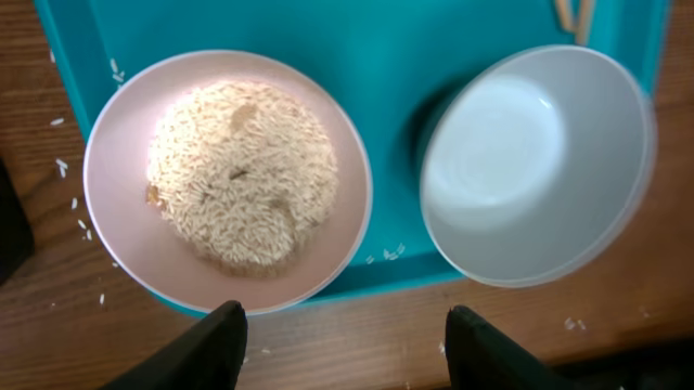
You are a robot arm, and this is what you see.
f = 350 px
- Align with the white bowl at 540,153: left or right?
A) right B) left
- A)
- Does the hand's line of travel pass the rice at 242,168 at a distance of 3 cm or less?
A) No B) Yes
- A)
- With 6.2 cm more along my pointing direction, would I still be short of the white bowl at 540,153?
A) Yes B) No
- A)
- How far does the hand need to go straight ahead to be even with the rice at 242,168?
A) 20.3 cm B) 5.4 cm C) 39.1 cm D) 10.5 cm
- D)
